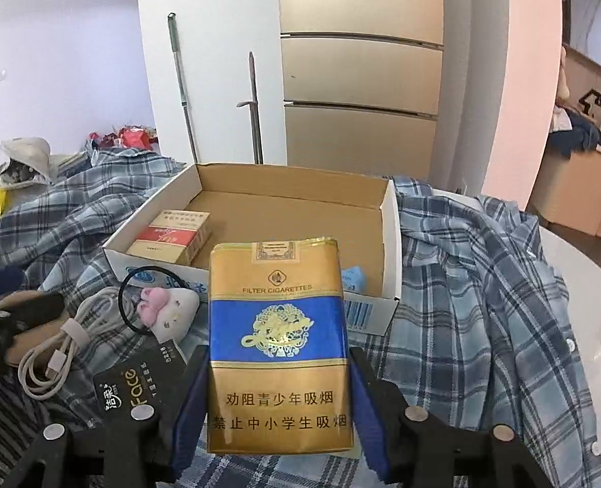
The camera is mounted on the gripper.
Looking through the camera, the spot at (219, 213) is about 340 mm away.
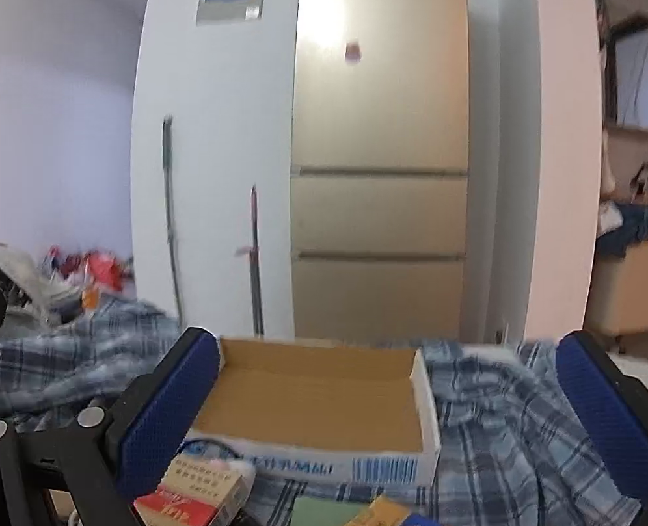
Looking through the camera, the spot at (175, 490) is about 219 mm away.
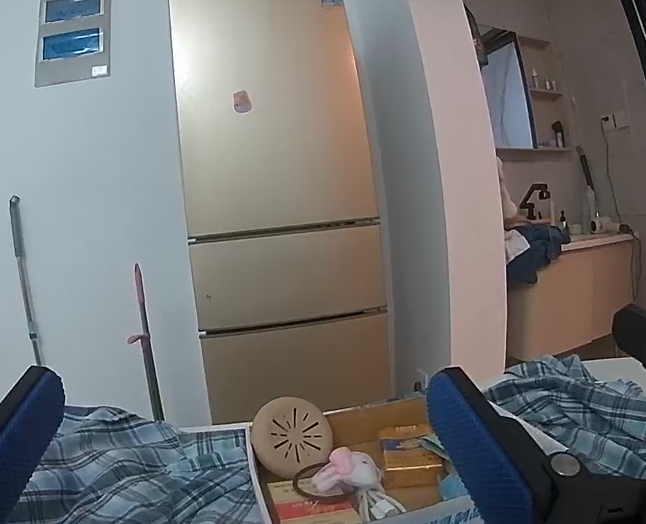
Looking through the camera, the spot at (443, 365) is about 1424 mm away.
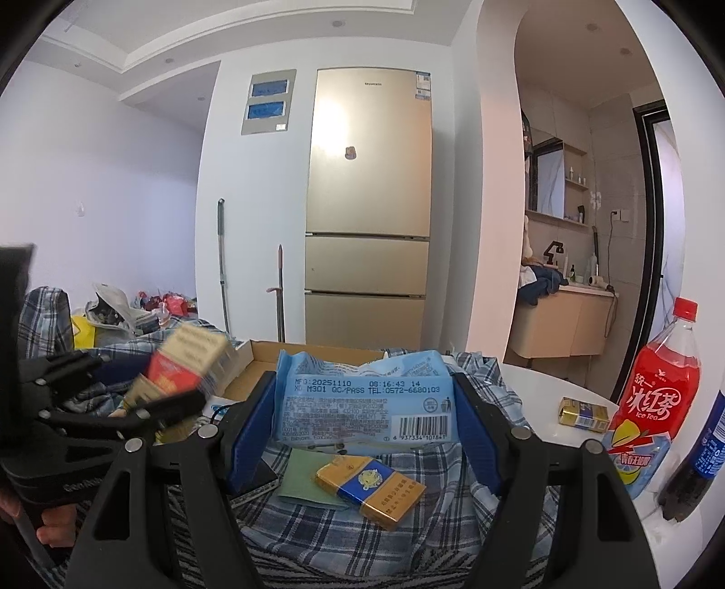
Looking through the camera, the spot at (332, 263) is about 1150 mm away.
